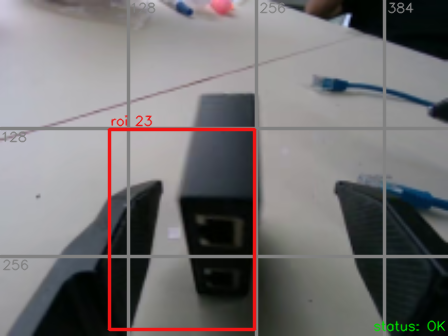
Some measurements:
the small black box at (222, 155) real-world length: 79 mm
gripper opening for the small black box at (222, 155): 21 mm
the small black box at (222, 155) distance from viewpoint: 85 mm
